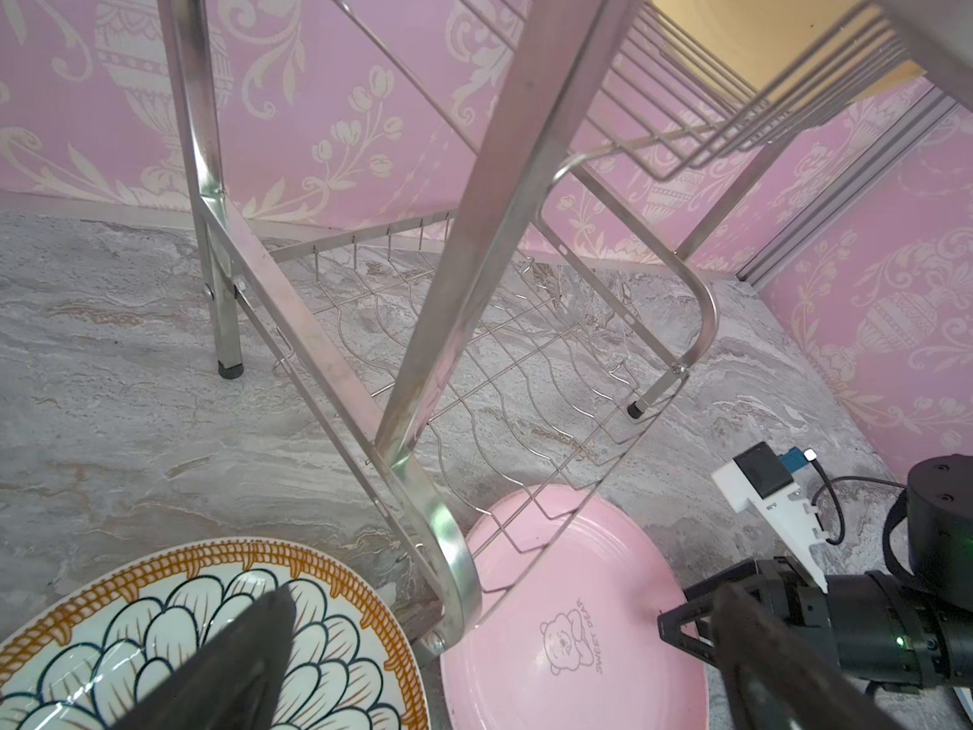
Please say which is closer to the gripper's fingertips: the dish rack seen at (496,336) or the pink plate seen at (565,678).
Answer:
the pink plate
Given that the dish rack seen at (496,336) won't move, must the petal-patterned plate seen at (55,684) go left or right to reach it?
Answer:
right
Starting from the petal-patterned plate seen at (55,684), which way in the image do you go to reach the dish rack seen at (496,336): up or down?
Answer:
up
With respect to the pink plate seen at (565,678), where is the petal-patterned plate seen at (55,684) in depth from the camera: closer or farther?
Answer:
closer
